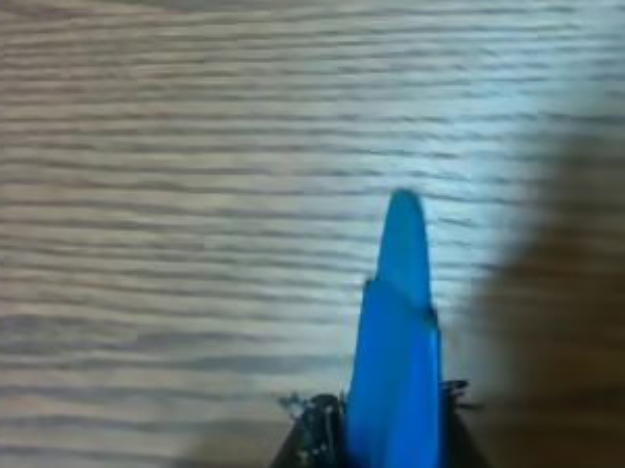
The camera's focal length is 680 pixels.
Distance from camera: which is greater, pixel x=567, y=132 or pixel x=219, y=184?
Answer: Pixel x=219, y=184.
Say the depth of pixel x=511, y=219. Use millimeters.
Answer: 142 mm.
Camera-to-pixel x=463, y=144 range? Use millimeters.
Answer: 144 mm.
